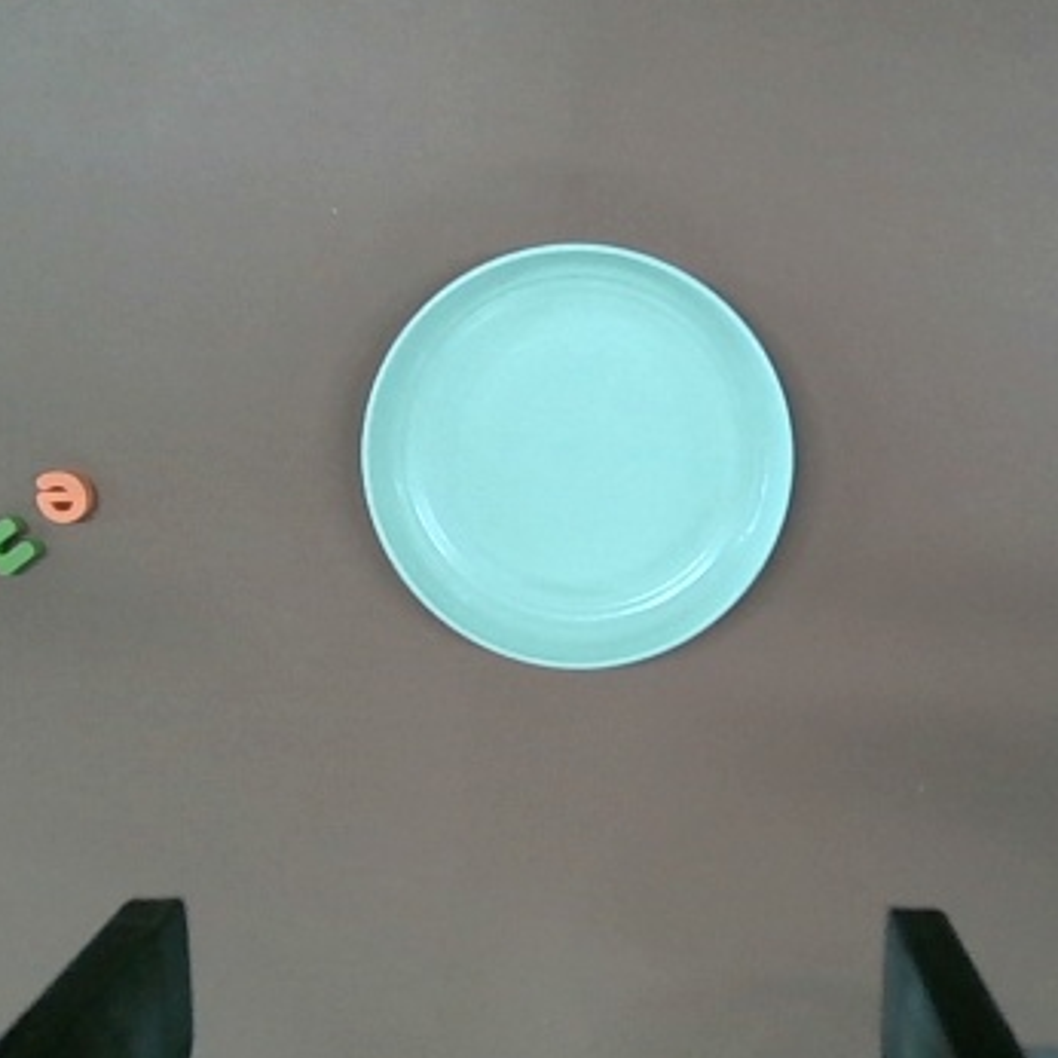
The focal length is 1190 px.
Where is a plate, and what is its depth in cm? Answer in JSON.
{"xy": [579, 438], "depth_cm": 56.4}
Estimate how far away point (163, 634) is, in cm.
59.6
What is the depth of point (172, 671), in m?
0.599
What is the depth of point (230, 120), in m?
0.542
